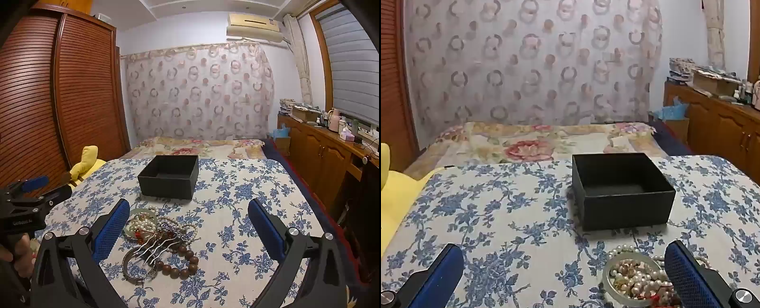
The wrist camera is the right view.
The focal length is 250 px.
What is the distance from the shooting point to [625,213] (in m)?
0.317

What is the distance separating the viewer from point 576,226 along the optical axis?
33.4 centimetres

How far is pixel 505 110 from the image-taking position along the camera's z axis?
2.166 metres

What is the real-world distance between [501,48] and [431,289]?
7.153 feet

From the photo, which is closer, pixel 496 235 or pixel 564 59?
pixel 496 235

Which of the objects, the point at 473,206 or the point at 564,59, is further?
the point at 564,59

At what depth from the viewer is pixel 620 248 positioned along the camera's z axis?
28.7 cm

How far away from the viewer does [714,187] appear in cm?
43.0

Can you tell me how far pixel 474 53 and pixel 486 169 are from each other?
1.819 meters

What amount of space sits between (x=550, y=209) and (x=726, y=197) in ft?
1.060

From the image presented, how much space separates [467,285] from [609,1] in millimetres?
2312

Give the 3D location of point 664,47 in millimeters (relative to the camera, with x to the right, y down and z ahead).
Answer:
(915, -1056, 2162)

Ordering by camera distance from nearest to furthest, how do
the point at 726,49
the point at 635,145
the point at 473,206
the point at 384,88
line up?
the point at 473,206
the point at 384,88
the point at 635,145
the point at 726,49

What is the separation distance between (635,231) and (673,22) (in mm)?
2417

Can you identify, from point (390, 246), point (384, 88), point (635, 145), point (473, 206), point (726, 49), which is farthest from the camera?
point (726, 49)

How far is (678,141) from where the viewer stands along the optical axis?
1.377 m

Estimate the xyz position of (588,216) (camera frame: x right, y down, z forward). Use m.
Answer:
(0.024, 0.080, 0.312)

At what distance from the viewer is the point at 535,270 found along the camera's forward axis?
0.260m

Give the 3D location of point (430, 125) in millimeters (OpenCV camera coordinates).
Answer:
(-1321, -292, 2074)

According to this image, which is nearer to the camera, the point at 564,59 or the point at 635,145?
the point at 635,145

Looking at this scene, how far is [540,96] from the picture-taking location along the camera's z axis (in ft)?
7.148

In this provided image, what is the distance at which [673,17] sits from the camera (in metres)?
2.026

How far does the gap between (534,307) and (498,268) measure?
0.070 metres
